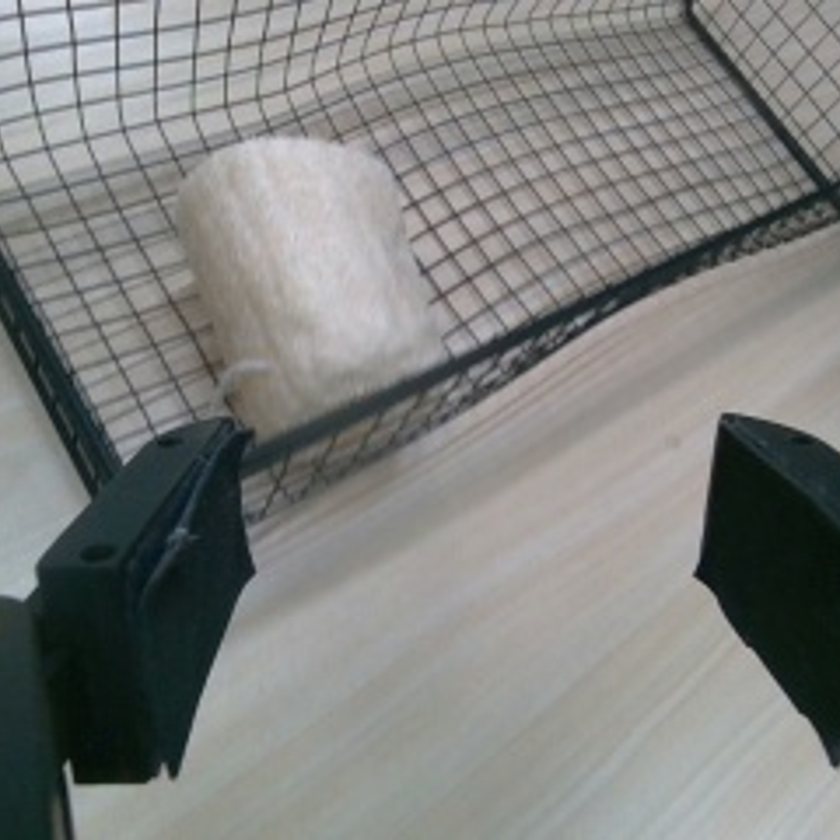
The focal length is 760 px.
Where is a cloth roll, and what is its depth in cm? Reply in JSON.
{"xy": [309, 278], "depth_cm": 19.4}
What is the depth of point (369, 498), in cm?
24.3
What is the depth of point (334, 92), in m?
0.303
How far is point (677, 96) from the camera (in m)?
0.370
